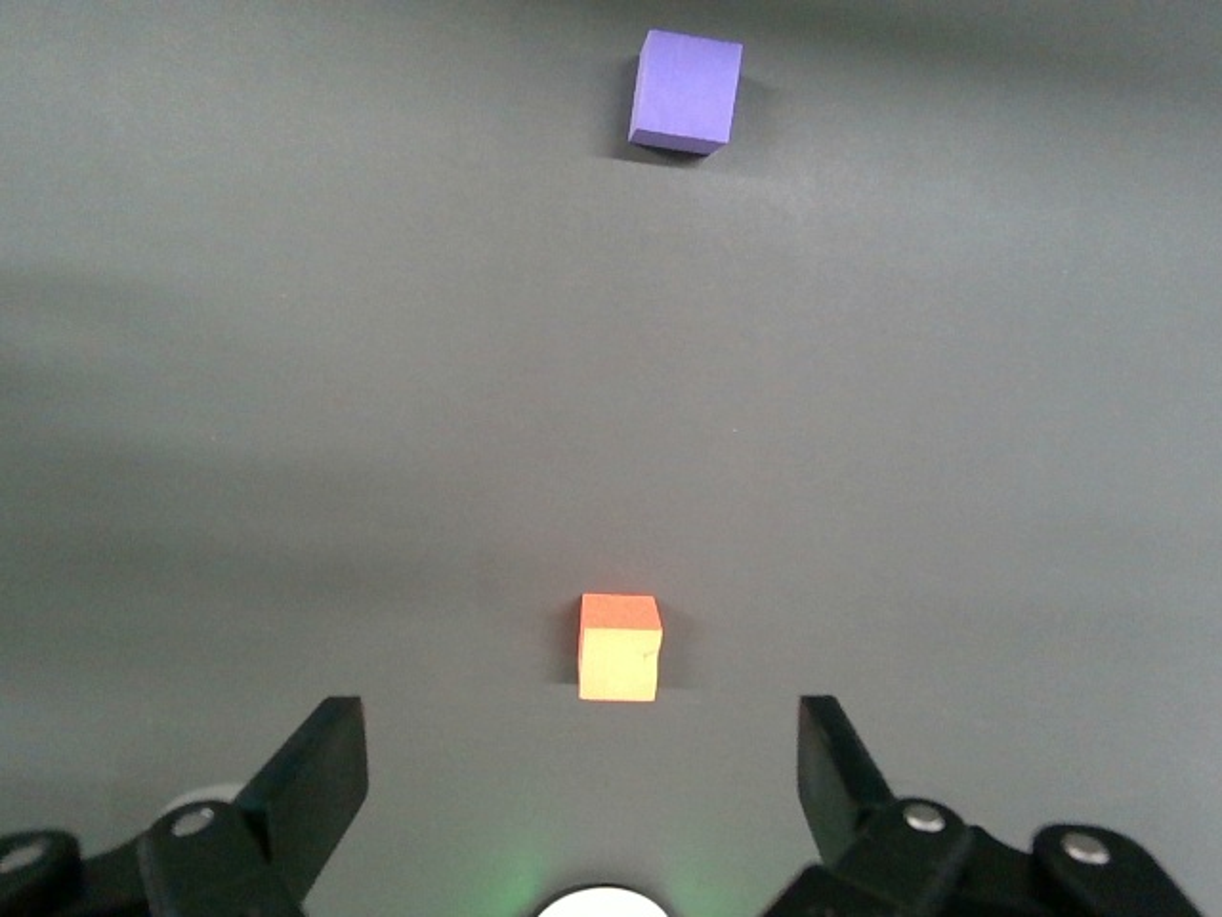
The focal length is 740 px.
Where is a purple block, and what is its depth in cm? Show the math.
Position in the image: (688, 88)
Opposite edges: (634, 85), (734, 101)
Span in the image = sqrt((734 - 634)**2 + (101 - 85)**2) = 101 px
Real span ~ 6.6 cm
Depth = focal length * real span / span in the image = 740 * 6.6 / 101 = 48.4 cm
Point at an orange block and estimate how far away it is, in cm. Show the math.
Position in the image: (621, 648)
Opposite edges: (617, 702), (622, 595)
Span in the image = sqrt((622 - 617)**2 + (702 - 595)**2) = 107 px
Real span ~ 8.4 cm
Depth = focal length * real span / span in the image = 740 * 8.4 / 107 = 58.1 cm
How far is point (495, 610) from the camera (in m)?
0.62
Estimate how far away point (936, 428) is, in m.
0.60
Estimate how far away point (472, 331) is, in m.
0.56
